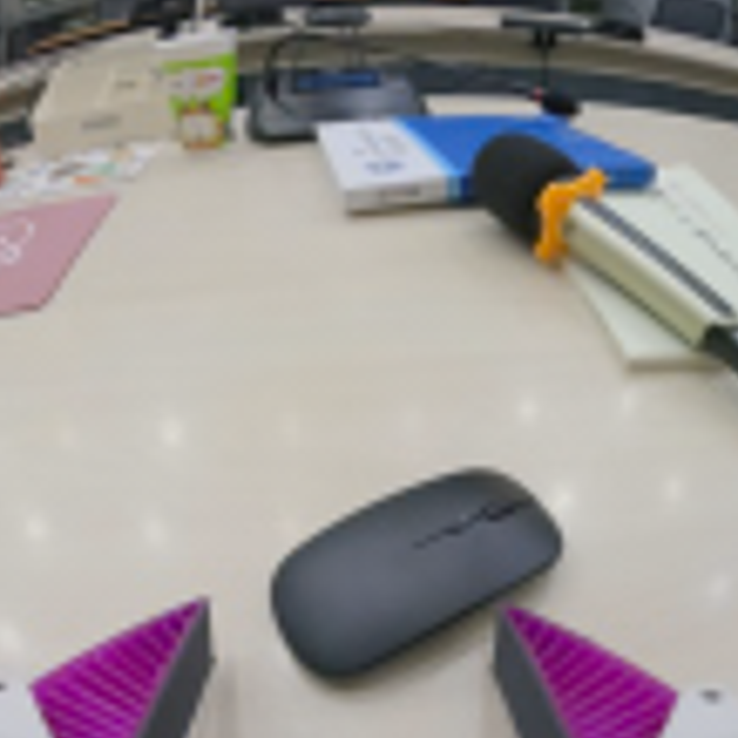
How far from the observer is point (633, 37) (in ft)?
5.189

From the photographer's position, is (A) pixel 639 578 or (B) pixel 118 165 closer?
(A) pixel 639 578

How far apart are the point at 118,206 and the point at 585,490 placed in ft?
1.571

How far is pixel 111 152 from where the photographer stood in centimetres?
65.6

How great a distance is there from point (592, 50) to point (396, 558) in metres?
1.921

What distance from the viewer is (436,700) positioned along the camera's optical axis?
0.179 meters

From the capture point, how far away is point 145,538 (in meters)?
0.233

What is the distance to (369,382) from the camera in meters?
0.309

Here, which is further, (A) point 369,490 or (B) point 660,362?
(B) point 660,362

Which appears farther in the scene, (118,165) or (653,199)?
(118,165)

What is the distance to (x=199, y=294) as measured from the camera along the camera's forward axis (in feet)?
1.255

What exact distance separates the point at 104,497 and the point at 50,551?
1.47 inches

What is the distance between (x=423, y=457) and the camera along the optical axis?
26.8 cm

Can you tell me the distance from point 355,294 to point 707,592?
26.7cm

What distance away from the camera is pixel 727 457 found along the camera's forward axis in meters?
0.259

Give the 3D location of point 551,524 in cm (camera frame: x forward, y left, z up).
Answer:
(21.6, -7.1, -5.9)

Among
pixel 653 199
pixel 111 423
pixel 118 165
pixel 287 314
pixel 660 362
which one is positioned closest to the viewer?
pixel 111 423

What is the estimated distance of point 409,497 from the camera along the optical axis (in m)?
0.220

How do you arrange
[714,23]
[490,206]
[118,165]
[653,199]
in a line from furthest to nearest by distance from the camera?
[714,23], [118,165], [653,199], [490,206]

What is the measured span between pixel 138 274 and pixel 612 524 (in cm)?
35.3

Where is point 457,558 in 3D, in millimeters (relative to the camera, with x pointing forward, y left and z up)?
(200, -31, -66)

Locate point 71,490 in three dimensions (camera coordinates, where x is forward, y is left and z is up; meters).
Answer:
(0.252, 0.141, -0.057)

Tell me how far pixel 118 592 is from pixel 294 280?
0.239m
